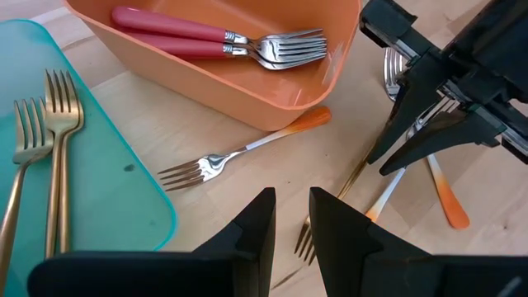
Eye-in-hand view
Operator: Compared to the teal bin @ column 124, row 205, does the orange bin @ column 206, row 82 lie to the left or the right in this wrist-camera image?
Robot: right
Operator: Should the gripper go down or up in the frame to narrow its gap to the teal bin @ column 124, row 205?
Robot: down
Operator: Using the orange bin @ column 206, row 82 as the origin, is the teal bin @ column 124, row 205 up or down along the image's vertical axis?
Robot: down
